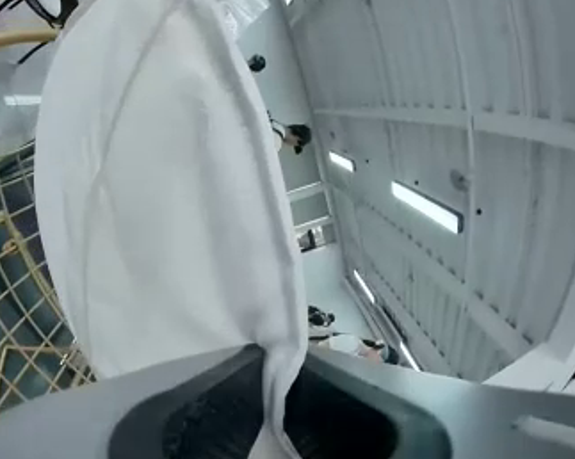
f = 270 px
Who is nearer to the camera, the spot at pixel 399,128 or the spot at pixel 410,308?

the spot at pixel 399,128

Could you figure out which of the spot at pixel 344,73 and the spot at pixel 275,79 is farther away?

the spot at pixel 275,79

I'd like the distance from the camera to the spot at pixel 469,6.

143 cm

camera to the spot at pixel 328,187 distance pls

607 cm

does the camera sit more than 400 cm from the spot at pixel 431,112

no

